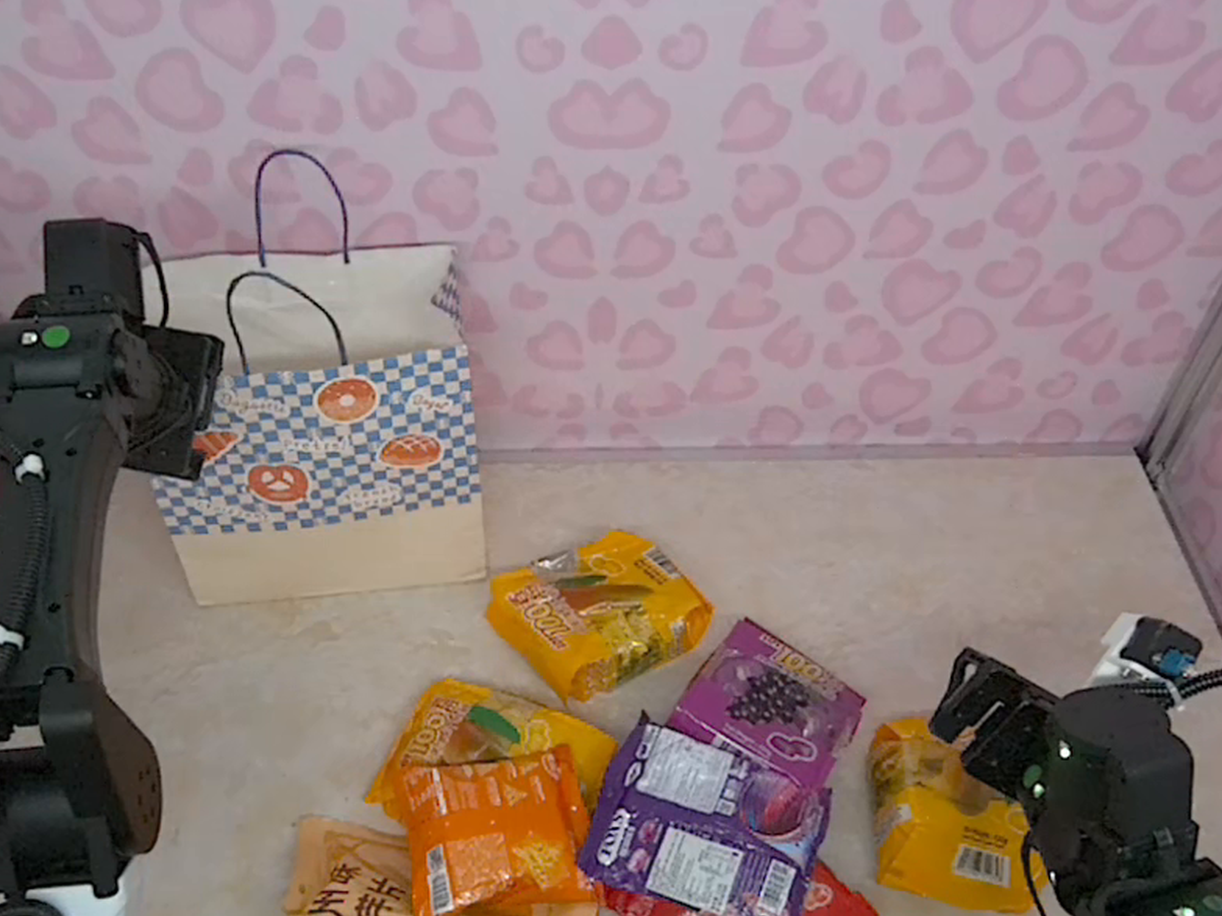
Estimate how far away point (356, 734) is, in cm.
101.6
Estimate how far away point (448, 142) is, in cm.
99.8
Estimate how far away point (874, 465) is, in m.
1.235
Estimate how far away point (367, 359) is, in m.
0.911
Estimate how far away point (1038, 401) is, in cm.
122.4
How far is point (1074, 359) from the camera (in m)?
1.190
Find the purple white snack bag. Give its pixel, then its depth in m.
(684, 824), 0.879 m
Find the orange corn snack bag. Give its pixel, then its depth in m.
(487, 838), 0.849 m
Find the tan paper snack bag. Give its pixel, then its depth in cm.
(348, 890), 86.4 cm
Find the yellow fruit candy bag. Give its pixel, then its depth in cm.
(451, 723), 95.8 cm
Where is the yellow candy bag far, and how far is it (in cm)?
(600, 614), 103.3 cm
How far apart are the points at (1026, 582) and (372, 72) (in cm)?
76.1
